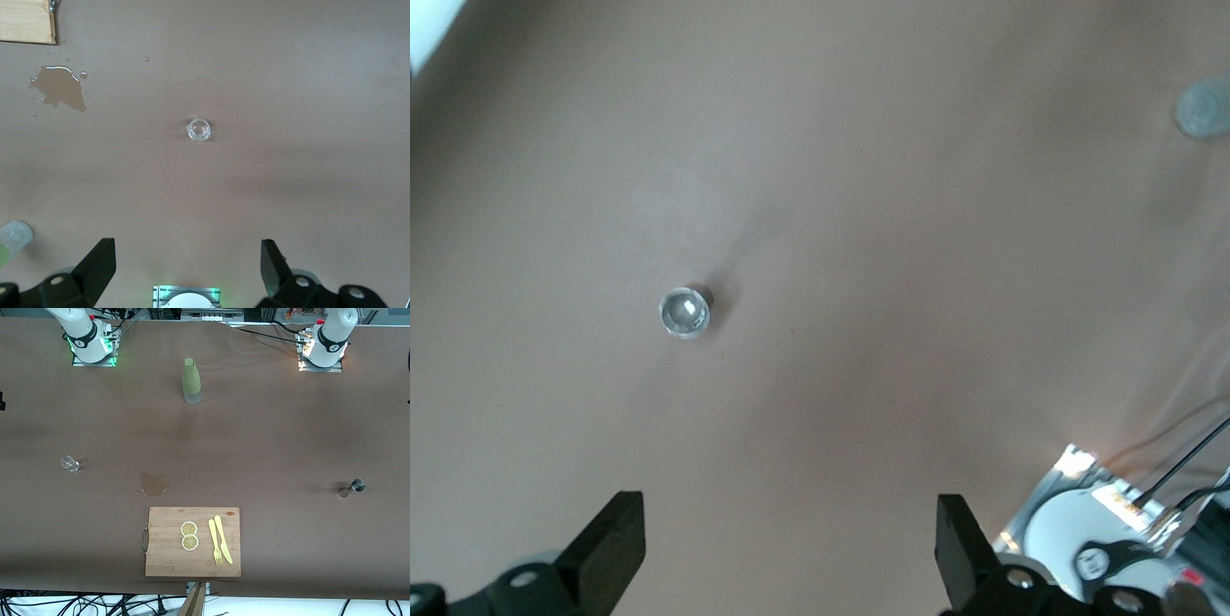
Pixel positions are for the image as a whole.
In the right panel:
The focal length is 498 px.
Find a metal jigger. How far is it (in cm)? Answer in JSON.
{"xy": [683, 312], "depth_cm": 59.5}
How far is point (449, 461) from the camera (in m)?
0.59
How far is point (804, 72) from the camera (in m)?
0.59
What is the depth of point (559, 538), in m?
0.63
